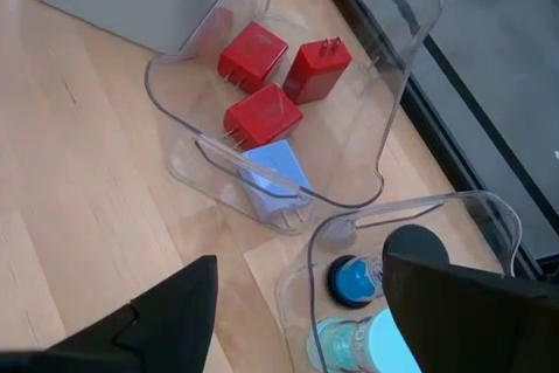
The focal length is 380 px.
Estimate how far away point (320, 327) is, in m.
0.307
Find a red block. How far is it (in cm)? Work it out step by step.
Position in the image: (253, 52)
Endpoints: (232, 84), (269, 31)
Size in pixels = sqrt((269 - 232)^2 + (84 - 31)^2) = 65 px
Physical size: about 6.2 cm
Distance from the camera = focal length * physical size / size in pixels = 380 * 6.2 / 65 = 36.2 cm
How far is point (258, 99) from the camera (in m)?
0.338
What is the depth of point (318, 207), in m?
0.351
